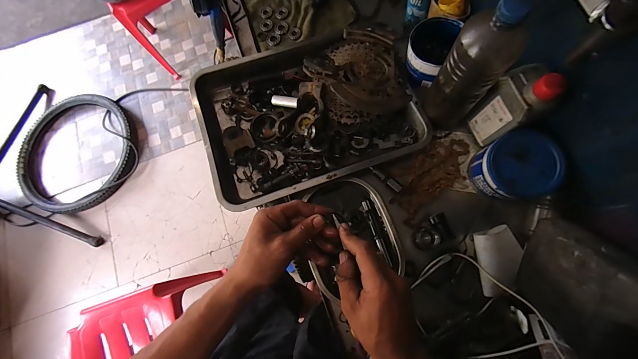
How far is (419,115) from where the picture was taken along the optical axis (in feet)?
1.652

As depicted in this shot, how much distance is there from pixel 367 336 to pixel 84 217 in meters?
1.754

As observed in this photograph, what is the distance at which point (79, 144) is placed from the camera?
1583 millimetres

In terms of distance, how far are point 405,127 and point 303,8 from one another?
1.169ft

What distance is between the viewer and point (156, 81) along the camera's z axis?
5.424ft

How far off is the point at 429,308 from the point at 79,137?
1.981m

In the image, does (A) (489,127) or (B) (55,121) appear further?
(B) (55,121)

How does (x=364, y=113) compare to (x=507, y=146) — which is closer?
(x=507, y=146)

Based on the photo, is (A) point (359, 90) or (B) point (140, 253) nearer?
(A) point (359, 90)

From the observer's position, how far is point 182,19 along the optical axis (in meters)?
1.697

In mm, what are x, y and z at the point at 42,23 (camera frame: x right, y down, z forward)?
(-1769, -997, 1783)

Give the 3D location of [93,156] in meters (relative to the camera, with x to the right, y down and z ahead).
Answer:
(-1.262, -0.128, 1.560)

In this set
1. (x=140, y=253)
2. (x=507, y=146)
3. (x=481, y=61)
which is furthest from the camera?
(x=140, y=253)

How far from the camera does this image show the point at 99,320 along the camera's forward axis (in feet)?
3.052

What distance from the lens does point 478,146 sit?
0.519 metres

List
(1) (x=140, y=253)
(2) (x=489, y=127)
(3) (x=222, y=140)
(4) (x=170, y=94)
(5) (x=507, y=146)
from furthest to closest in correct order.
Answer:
(4) (x=170, y=94)
(1) (x=140, y=253)
(3) (x=222, y=140)
(2) (x=489, y=127)
(5) (x=507, y=146)

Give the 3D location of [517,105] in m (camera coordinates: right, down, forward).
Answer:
(0.276, -0.102, 0.387)

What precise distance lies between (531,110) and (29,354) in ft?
7.260

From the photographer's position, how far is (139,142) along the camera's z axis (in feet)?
5.046

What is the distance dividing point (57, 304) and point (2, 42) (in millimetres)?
1665

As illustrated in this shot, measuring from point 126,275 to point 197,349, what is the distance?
1408 mm

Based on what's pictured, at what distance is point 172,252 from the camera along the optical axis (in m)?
1.427

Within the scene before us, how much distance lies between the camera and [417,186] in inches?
20.35
